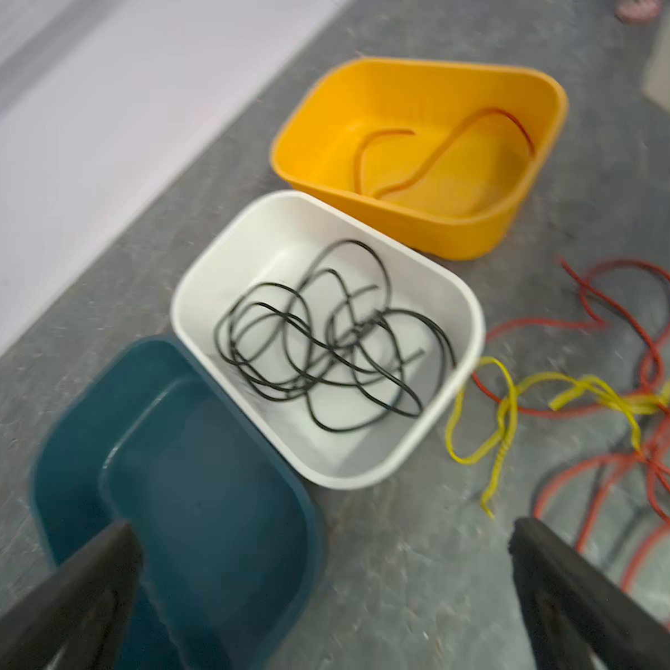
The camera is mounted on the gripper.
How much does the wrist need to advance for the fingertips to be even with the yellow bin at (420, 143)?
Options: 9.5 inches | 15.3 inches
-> 15.3 inches
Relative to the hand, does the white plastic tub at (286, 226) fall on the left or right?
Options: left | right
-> left
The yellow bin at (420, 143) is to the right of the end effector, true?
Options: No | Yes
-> Yes
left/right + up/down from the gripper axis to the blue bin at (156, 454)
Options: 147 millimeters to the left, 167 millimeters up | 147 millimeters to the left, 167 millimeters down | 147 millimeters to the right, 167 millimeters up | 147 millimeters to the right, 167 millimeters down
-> 147 millimeters to the left, 167 millimeters down
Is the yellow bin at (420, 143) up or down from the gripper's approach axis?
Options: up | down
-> up
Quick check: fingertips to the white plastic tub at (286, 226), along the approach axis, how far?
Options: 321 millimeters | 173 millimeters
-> 321 millimeters
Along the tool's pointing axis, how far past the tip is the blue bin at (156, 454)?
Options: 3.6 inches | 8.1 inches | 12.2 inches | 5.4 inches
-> 8.1 inches
